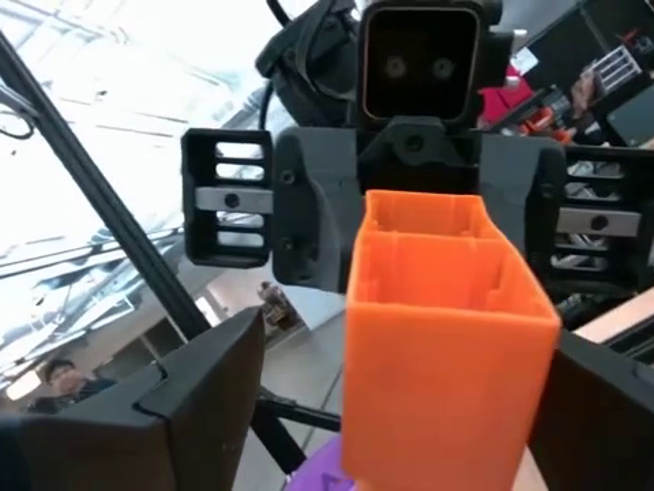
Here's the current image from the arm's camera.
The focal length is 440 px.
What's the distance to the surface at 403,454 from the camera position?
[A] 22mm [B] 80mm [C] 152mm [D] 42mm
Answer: [B]
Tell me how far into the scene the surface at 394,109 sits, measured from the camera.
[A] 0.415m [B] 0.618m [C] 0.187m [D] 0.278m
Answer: [C]
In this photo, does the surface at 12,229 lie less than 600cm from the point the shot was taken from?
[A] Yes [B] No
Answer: [A]
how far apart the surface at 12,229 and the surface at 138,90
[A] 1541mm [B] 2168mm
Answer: [A]
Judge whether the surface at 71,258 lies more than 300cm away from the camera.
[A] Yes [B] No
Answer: [A]
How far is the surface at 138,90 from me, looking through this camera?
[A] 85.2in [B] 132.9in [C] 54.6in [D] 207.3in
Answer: [B]
